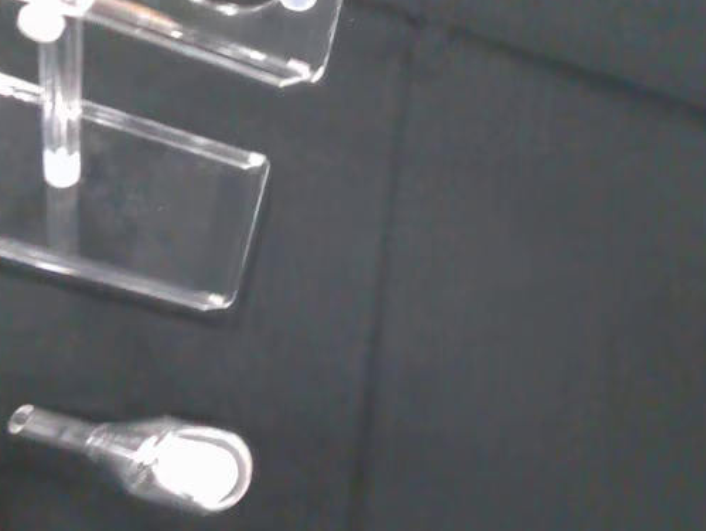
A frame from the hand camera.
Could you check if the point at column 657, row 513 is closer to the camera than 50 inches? Yes.
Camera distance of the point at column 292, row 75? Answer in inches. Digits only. 11.7
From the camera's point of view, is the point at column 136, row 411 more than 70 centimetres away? No.
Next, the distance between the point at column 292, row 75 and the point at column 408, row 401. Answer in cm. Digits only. 21.8
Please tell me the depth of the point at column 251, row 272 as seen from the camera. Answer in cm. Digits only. 46.3
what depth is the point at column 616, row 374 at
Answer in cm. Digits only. 50.5
